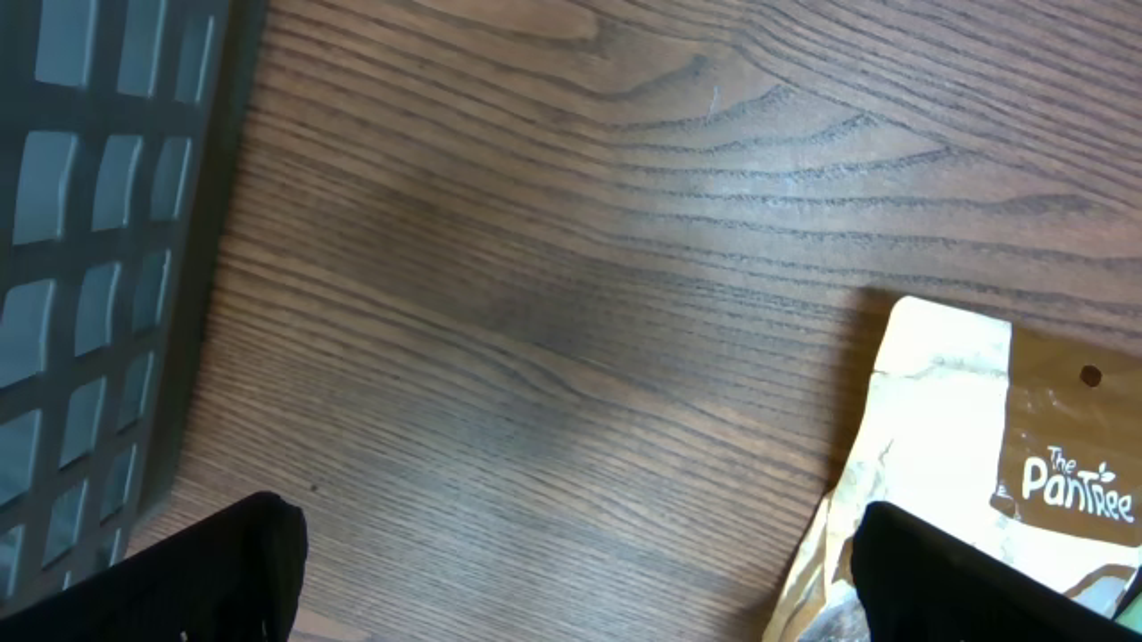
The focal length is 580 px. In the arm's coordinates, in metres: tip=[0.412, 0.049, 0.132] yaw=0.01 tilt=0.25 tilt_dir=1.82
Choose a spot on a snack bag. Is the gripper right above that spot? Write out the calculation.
Snack bag: pixel (996, 446)
Where the gripper would land: (592, 332)
Gap right in the image ≈ 0.150 m
Gap up in the image ≈ -0.034 m
Image right, in the arm's axes = (cos(yaw), sin(yaw)) = (cos(0.01), sin(0.01)) = (1.000, 0.010)
Image up, in the arm's axes = (-sin(yaw), cos(yaw)) = (-0.010, 1.000)
Move = gap right × image right + gap up × image up = 0.150 × (1.000, 0.010) + (-0.034) × (-0.010, 1.000) = (0.150, -0.033) m
New position = tip + move = (0.412, 0.049) + (0.150, -0.033) = (0.562, 0.016) m
Distance to move = √(0.150² + (-0.033)²) = 0.154 m
Lined up (within 0.02 m)? 0.154 ≥ 0.02, so no
